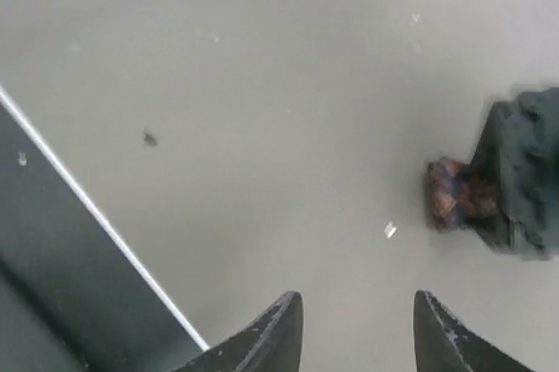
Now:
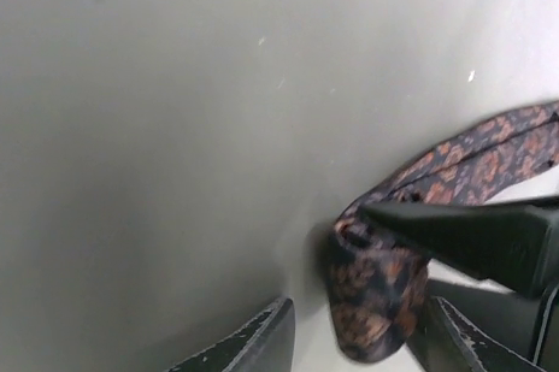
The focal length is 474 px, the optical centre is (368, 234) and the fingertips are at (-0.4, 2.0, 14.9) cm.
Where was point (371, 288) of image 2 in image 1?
[443, 178]
